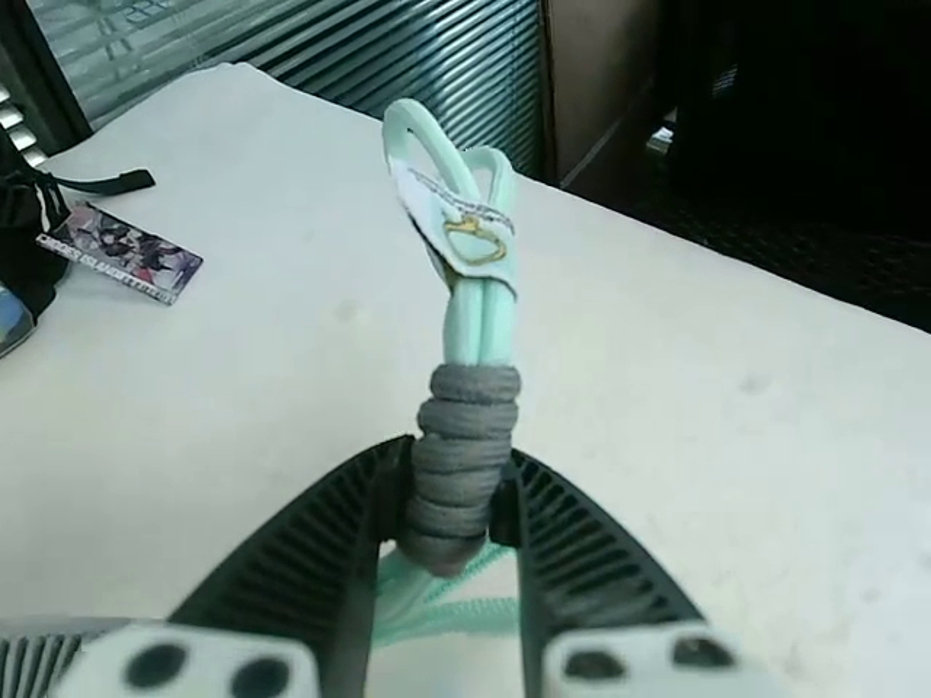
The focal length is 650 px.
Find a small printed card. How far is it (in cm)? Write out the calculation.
Position in the image: (98, 240)
Opposite edges: (63, 224), (186, 282)
Apparent size = sqrt((186 - 63)**2 + (282 - 224)**2) = 136 px
Physical size ~ 10.3 cm
Depth = focal length * physical size / apparent size = 650 * 10.3 / 136 = 49.2 cm
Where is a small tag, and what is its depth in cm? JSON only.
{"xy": [467, 236], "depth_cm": 14.2}
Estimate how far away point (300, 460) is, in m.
0.40
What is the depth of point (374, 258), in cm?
49.9
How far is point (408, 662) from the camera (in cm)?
32.5
